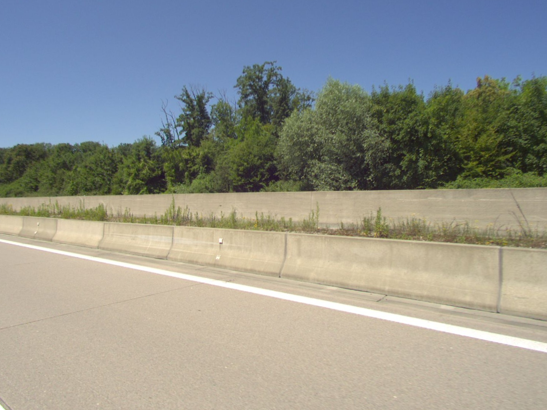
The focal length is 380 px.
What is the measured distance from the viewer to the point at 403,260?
6.17 meters

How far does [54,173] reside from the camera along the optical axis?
74941 millimetres

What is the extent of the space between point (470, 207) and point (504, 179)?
20531 mm

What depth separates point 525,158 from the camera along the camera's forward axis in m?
28.6

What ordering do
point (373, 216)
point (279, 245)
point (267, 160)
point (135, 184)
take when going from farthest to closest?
point (135, 184) > point (267, 160) > point (373, 216) > point (279, 245)

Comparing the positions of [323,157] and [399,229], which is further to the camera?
[323,157]

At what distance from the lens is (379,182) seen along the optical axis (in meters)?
30.3

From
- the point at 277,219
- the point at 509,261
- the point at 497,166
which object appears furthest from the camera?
the point at 497,166

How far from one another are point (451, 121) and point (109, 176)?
48.2 meters

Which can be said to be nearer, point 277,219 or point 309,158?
point 277,219

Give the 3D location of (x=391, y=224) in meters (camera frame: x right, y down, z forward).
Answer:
(2.42, 0.40, 8.14)

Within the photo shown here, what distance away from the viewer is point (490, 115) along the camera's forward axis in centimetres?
3210

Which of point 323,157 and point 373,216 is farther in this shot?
point 323,157

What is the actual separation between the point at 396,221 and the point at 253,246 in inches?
118

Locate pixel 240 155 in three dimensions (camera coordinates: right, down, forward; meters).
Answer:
(-3.47, -5.00, 39.07)

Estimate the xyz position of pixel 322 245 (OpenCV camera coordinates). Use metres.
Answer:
(0.87, 0.70, 6.98)

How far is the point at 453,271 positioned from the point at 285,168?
109 feet

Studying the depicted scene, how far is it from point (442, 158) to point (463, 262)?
24847 mm

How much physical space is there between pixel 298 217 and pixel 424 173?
21473mm

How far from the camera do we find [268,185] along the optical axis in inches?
1476

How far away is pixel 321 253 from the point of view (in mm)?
6962

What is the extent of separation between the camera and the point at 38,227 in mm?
14743

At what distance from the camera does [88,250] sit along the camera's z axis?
11.7 m
